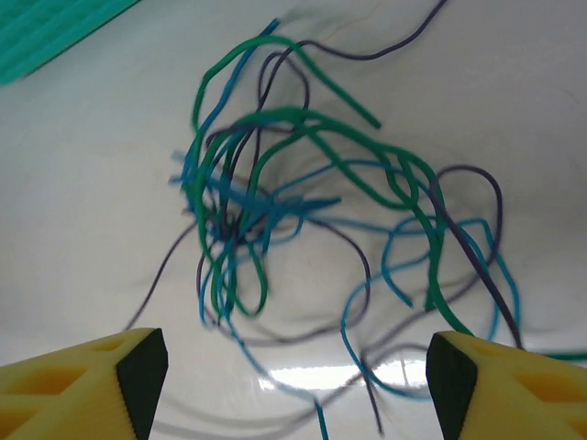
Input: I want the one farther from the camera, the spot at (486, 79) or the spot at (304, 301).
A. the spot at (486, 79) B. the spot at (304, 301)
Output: B.
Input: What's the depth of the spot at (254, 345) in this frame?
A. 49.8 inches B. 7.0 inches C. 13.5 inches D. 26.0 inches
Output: B.
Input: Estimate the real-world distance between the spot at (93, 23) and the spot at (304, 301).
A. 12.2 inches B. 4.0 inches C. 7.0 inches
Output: C.
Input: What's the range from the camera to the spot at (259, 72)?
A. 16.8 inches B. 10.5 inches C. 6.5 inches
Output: C.
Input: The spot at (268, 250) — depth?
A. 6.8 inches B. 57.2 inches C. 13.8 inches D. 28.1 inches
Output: A.
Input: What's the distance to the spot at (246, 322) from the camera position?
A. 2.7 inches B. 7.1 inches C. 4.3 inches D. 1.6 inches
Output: B.
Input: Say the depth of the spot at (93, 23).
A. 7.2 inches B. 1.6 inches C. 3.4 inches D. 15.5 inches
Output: A.
